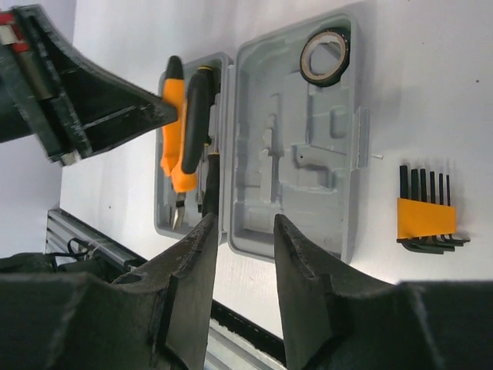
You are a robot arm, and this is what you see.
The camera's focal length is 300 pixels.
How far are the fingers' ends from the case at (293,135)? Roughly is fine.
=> approx. 128 millimetres
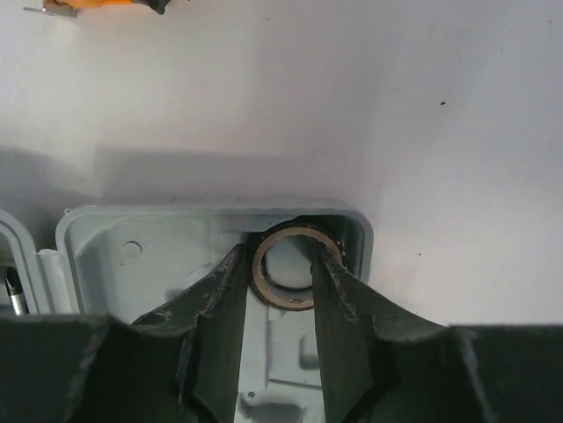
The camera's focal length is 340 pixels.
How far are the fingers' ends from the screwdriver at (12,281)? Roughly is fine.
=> approx. 110 millimetres
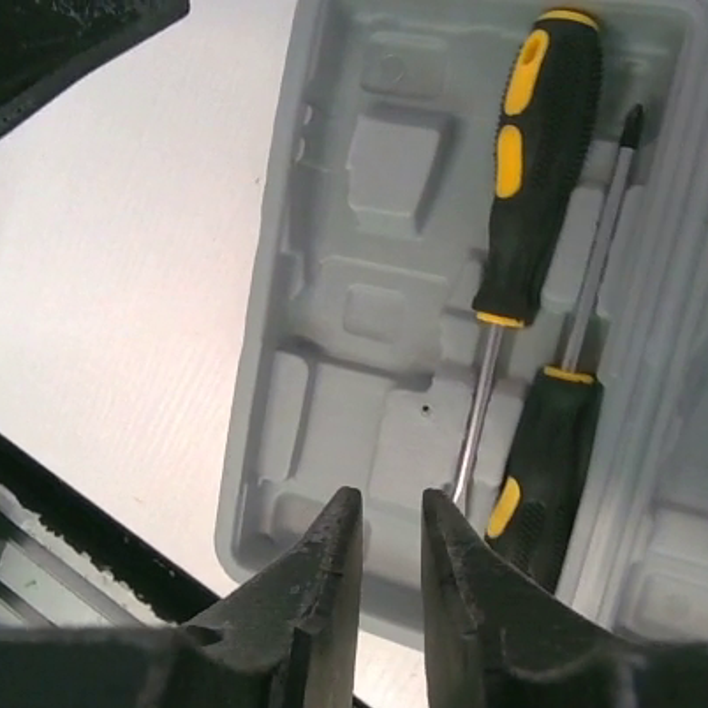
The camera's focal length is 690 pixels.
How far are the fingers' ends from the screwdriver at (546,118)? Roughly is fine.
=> approx. 112 millimetres
